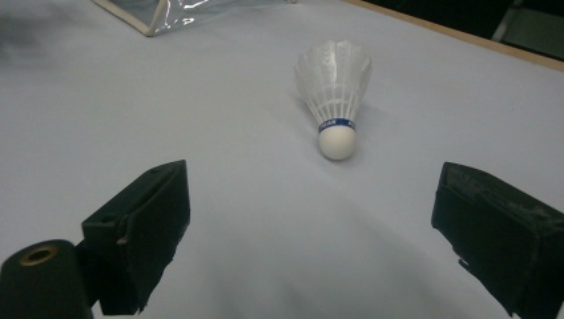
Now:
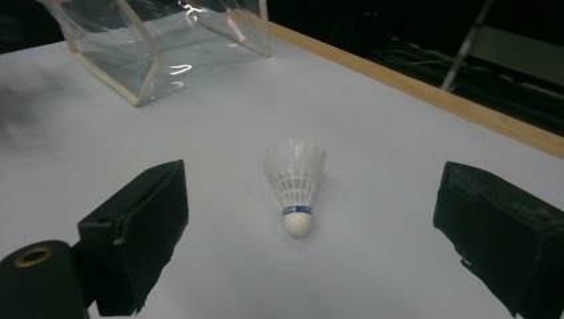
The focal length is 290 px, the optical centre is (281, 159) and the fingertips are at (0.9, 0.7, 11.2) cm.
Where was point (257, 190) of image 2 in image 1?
[284, 114]
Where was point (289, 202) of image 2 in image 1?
[327, 116]
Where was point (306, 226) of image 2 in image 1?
[349, 142]
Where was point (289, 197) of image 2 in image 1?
[327, 110]
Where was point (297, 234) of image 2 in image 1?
[336, 153]
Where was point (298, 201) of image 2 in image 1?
[339, 114]
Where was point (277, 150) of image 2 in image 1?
[313, 55]
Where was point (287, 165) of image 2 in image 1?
[326, 70]
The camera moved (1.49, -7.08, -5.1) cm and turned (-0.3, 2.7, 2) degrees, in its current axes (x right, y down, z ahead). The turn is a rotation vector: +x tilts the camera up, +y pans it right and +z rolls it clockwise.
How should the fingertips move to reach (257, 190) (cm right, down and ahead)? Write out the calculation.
Same point in image 1: (284, 114)
Lens distortion: small
Corrected for the turn = (284, 114) rotated by (0.3, -2.7, -2) degrees = (269, 113)
Shift in y = 113 − 190 = -77 px
Pixels from centre = 113 − 159 = -46 px
Depth = (focal length × move down − pixels from centre × move ahead) / shift = (290 × (-7.08) − (-46) × (-5.1)) / (-77) = (-2053.2 − 234.6) / (-77) = -2287.8 / (-77) = 29.7 cm
Right of the camera = (x − centre x) × depth / focal length = (257 − 281) × 29.7 / 290 = -2.5 cm
Down from the camera = (y − centre y) × depth / focal length = (190 − 159) × 29.7 / 290 = 3.2 cm
Offset = (right, down, depth) − fingertips = (-2.5, 3.2, 29.7) − (0.9, 0.7, 11.2) = (-3.4, 2.5, 18.5) cm
Would the fingertips close on that exact spot? no
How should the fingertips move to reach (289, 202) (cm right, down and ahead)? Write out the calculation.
Same point in image 1: (327, 116)
Lens distortion: small
Corrected for the turn = (327, 116) rotated by (0.3, -2.7, -2) degrees = (312, 113)
Shift in y = 113 − 202 = -89 px
Pixels from centre = 113 − 159 = -46 px
Depth = (focal length × move down − pixels from centre × move ahead) / shift = (290 × (-7.08) − (-46) × (-5.1)) / (-89) = (-2053.2 − 234.6) / (-89) = -2287.8 / (-89) = 25.7 cm
Right of the camera = (x − centre x) × depth / focal length = (289 − 281) × 25.7 / 290 = 0.7 cm
Down from the camera = (y − centre y) × depth / focal length = (202 − 159) × 25.7 / 290 = 3.8 cm
Offset = (right, down, depth) − fingertips = (0.7, 3.8, 25.7) − (0.9, 0.7, 11.2) = (-0.2, 3.1, 14.5) cm
Would the fingertips close on that exact spot? no
